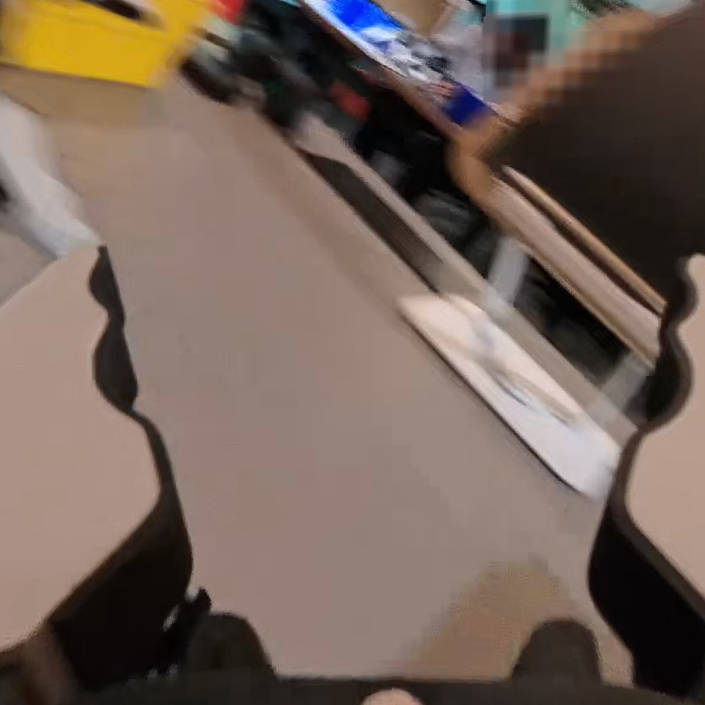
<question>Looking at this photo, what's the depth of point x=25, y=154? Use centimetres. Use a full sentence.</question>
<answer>The z-distance from the camera to point x=25, y=154 is 25.6 centimeters.</answer>
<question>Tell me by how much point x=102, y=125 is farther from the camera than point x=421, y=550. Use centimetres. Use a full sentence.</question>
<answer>The depth offset of point x=102, y=125 relative to point x=421, y=550 is 14.7 centimeters.</answer>
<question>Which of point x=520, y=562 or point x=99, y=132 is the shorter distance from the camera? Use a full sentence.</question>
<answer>The nearer to the camera, of point x=520, y=562 and point x=99, y=132, is point x=520, y=562.</answer>
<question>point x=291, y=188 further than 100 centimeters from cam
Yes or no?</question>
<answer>No.</answer>
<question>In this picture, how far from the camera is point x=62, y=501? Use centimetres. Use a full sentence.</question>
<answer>Relative to the camera, point x=62, y=501 sits at a depth of 7.7 centimeters.</answer>
